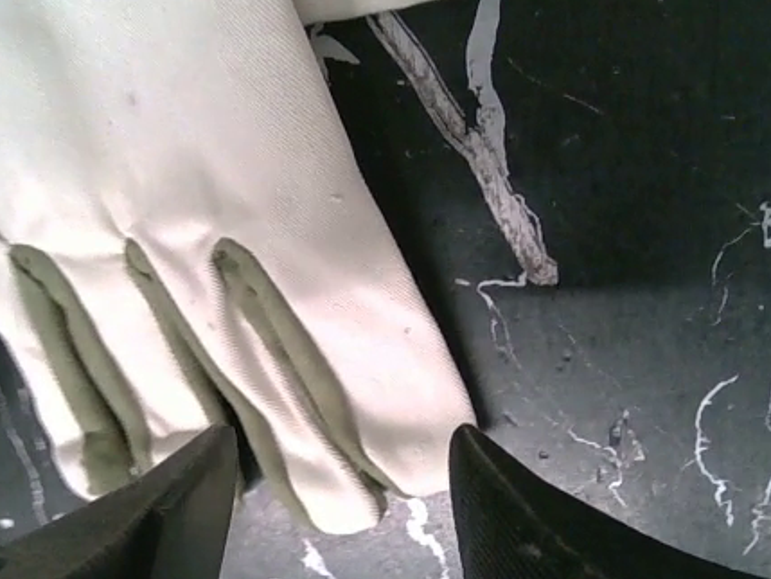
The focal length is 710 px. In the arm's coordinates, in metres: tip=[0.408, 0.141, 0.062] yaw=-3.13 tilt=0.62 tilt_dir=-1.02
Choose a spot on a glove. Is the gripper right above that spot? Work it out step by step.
Glove: pixel (92, 89)
Going straight down, the gripper lands at: (386, 388)
Error right in the picture ≈ -0.077 m
Error up in the picture ≈ 0.071 m
Picture right, in the arm's axes = (cos(yaw), sin(yaw)) = (cos(-3.13), sin(-3.13)) = (-1.000, -0.012)
Picture up, in the arm's axes = (-sin(yaw), cos(yaw)) = (0.012, -1.000)
Move = error right × picture right + error up × picture up = -0.077 × (-1.000, -0.012) + 0.071 × (0.012, -1.000) = (0.078, -0.070) m
New position = tip + move = (0.408, 0.141) + (0.078, -0.070) = (0.486, 0.071) m
Distance to move = √(0.078² + (-0.070)²) = 0.105 m
Lined up (within 0.02 m)? 0.105 ≥ 0.02, so no
